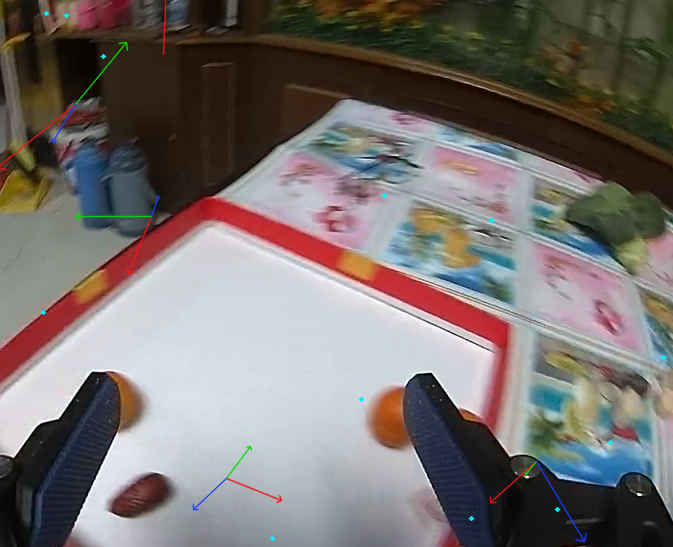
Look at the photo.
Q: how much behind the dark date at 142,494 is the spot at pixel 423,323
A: around 0.5 ft
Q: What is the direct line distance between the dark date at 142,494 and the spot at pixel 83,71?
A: around 6.8 ft
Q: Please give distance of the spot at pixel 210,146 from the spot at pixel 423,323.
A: around 4.5 ft
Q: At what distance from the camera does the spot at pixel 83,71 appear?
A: around 5.3 ft
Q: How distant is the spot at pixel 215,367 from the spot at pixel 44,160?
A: around 6.8 ft
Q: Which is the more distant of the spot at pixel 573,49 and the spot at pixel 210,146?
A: the spot at pixel 210,146
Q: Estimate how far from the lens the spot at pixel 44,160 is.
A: around 5.6 ft
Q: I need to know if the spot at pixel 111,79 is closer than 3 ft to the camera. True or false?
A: false
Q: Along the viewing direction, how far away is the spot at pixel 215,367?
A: around 0.8 ft
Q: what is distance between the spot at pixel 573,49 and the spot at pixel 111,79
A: around 5.3 ft
